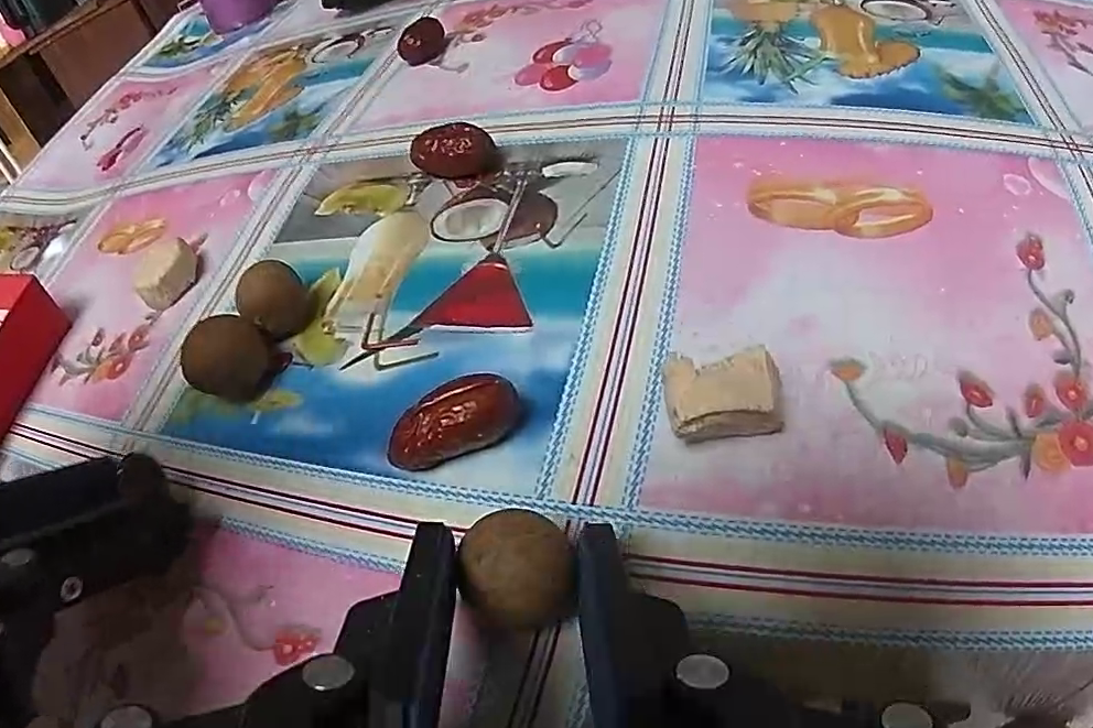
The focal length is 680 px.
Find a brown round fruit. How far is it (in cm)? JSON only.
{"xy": [519, 578], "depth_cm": 11.1}
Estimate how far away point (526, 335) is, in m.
0.17
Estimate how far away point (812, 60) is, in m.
0.22
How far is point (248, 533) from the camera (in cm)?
15.6
